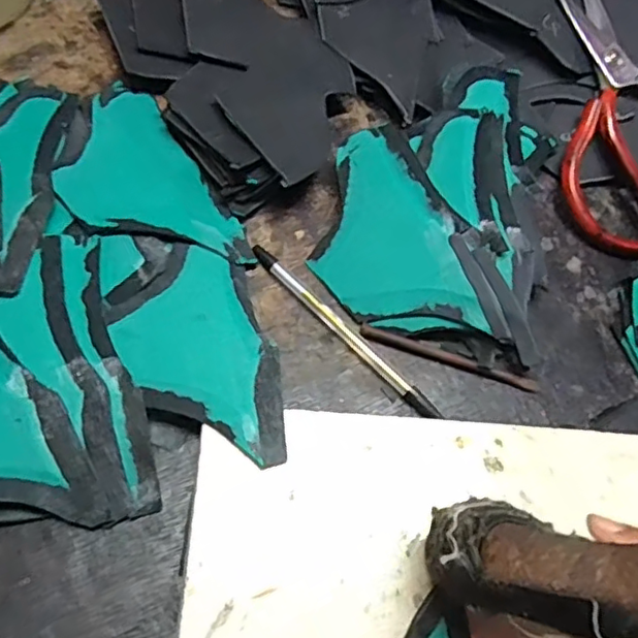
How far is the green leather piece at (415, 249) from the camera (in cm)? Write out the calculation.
Opposite edges: (364, 129), (509, 340)
Physical span across the view ≈ 14.3 cm
Apparent span = √((509 - 364)² + (340 - 129)²) = 256 px
Focal length ≈ 630 px
Distance from the camera = focal length · physical span / apparent span = 630 · 14.3 / 256 = 35.2 cm
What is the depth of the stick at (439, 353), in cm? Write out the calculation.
Opposite edges: (360, 328), (538, 386)
Physical span across the view ≈ 10.1 cm
Apparent span = √((538 - 360)² + (386 - 328)²) = 187 px
Distance from the camera = focal length · physical span / apparent span = 630 · 10.1 / 187 = 34.0 cm
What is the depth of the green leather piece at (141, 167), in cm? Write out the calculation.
Opposite edges: (122, 91), (243, 265)
Physical span across the view ≈ 12.0 cm
Apparent span = √((243 - 122)² + (265 - 91)²) = 212 px
Distance from the camera = focal length · physical span / apparent span = 630 · 12.0 / 212 = 35.7 cm
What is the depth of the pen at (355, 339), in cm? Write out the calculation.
Opposite edges: (252, 248), (436, 418)
Physical span across the view ≈ 13.5 cm
Apparent span = √((436 - 252)² + (418 - 248)²) = 251 px
Distance from the camera = focal length · physical span / apparent span = 630 · 13.5 / 251 = 33.9 cm
